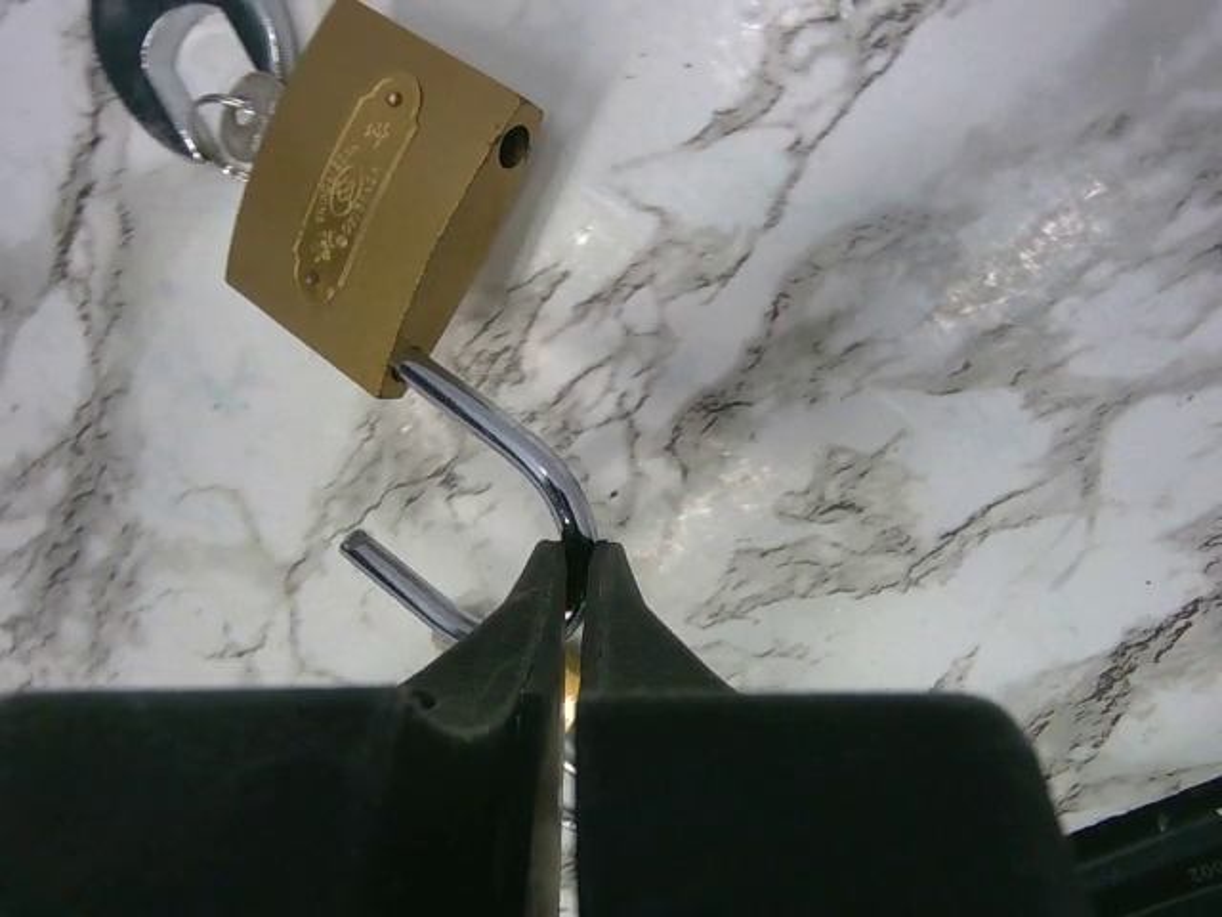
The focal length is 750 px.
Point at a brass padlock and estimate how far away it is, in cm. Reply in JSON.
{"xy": [388, 172], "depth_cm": 14.6}
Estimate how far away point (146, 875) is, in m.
0.030
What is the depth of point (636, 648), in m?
0.091
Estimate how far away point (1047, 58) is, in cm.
14.3
